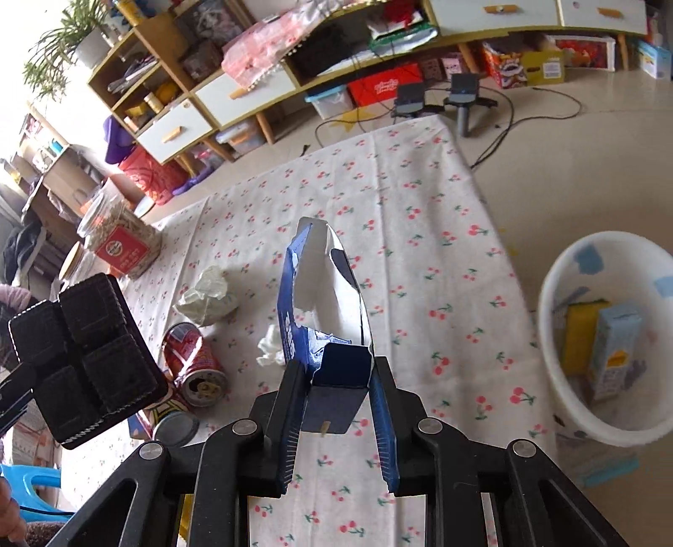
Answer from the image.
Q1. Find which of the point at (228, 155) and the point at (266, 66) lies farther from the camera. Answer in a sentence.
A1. Of the point at (228, 155) and the point at (266, 66), the camera is farther from the point at (228, 155).

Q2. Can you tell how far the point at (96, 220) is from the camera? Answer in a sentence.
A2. Relative to the camera, the point at (96, 220) sits at a depth of 0.386 m.

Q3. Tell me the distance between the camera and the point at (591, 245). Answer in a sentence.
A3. The distance from the camera to the point at (591, 245) is 0.199 m.

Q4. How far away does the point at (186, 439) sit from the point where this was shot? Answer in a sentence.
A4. Along the camera's viewing axis, the point at (186, 439) is 0.241 m out.

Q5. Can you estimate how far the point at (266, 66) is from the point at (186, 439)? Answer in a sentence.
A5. The distance separating the point at (186, 439) and the point at (266, 66) is roughly 1.122 m.

